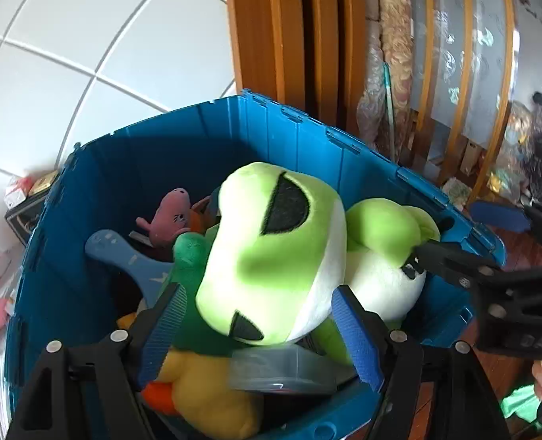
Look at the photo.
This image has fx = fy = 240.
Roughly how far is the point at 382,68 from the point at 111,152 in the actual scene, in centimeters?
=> approximately 101.1 centimeters
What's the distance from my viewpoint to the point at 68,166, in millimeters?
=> approximately 294 millimeters
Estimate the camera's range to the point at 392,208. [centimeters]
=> approximately 15.6 centimeters
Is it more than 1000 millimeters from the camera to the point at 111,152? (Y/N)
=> N
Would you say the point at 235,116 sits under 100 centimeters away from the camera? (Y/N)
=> Y
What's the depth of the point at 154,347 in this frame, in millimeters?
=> approximately 74 millimeters
